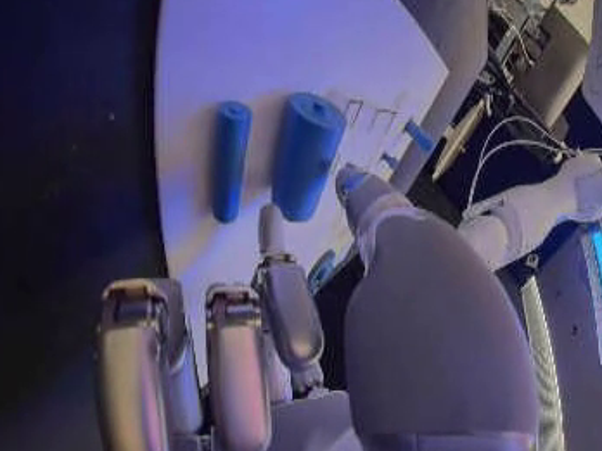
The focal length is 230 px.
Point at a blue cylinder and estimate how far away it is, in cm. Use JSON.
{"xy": [232, 130], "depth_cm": 8.5}
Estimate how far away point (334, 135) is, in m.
0.12
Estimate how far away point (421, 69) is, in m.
0.21
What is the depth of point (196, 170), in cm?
9.8
